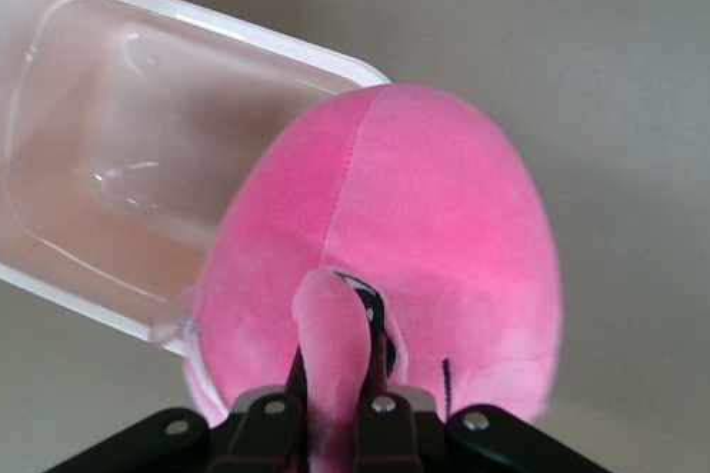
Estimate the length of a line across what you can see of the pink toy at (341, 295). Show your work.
Real size ≈ 14.0 cm
Edge pixels: (187, 361), (542, 211)
Apparent size = √((542 − 187)² + (361 − 211)²) = 385 px
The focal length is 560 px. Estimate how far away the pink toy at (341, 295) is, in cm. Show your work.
Depth = focal length × real size / apparent size = 560 × 14.0 / 385 = 20.4 cm
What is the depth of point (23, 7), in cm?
40.1
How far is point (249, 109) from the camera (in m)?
0.504
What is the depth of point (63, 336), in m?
0.569
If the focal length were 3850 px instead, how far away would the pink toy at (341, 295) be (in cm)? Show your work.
Depth = focal length × real size / apparent size = 3850 × 14.0 / 385 = 140.0 cm
